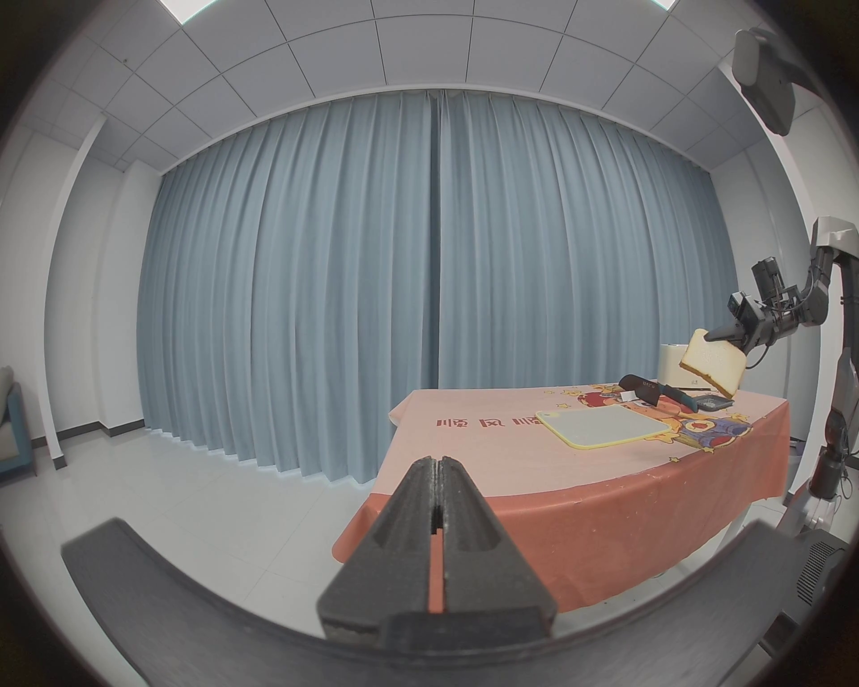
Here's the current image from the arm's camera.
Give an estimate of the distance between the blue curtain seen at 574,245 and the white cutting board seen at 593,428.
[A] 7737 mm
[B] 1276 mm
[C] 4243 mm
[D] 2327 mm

B

